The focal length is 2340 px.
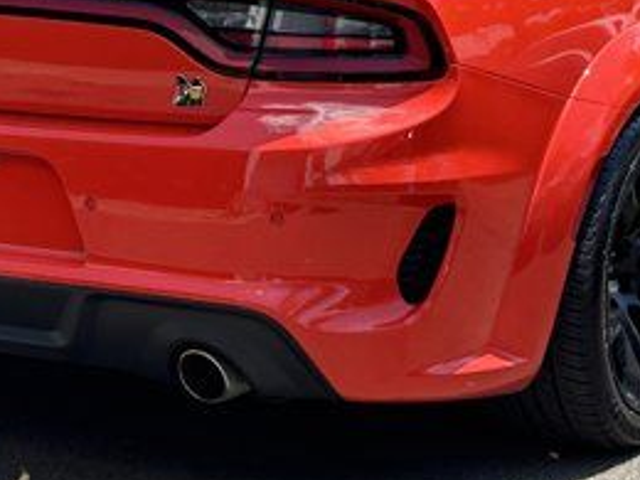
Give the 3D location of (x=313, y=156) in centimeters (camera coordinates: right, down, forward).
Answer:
(-1, -15, 429)

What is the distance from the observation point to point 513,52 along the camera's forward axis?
14.9 ft

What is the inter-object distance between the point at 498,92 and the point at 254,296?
627 mm

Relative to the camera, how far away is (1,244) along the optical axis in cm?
459

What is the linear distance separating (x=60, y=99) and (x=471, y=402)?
1227mm

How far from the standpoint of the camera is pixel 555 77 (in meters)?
4.66

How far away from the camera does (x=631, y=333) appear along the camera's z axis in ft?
16.6

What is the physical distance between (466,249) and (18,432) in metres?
1.28

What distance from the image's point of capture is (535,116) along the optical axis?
4.60 metres

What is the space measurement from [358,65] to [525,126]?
1.33 feet

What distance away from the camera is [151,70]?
442cm

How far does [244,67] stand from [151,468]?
104cm

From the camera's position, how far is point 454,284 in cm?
446

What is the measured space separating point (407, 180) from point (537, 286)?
0.45 metres

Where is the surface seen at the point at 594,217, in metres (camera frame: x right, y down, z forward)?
(0.56, -0.05, 4.79)

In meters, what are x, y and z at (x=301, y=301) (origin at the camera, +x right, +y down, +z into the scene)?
(-0.03, 0.11, 4.35)

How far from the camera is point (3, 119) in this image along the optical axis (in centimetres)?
458

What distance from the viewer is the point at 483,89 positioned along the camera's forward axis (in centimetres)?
446
